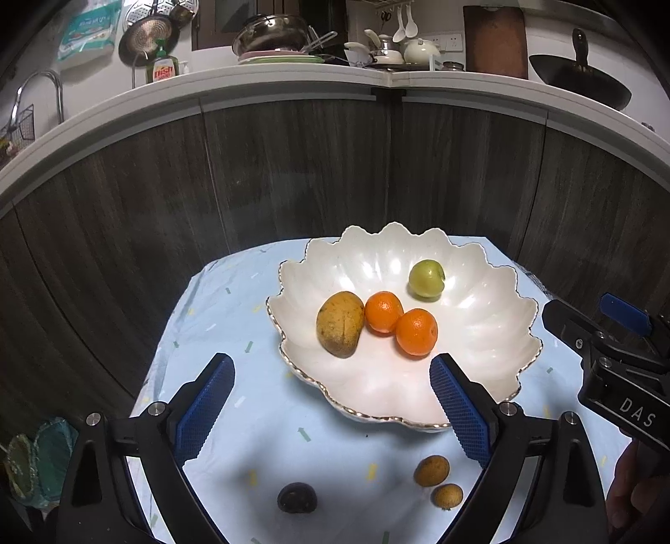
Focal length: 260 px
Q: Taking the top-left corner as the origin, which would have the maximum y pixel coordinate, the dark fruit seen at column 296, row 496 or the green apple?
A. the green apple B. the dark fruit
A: B
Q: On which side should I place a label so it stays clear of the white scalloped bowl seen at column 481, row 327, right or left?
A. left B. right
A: A
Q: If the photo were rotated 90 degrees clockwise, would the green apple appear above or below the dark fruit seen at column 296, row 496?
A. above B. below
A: B
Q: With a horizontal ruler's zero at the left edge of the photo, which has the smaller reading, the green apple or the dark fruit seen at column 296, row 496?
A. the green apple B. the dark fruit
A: B
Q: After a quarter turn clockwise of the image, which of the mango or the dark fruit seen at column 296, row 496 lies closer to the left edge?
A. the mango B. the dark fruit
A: B
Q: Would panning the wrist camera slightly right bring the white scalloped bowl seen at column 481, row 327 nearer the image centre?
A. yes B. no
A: A
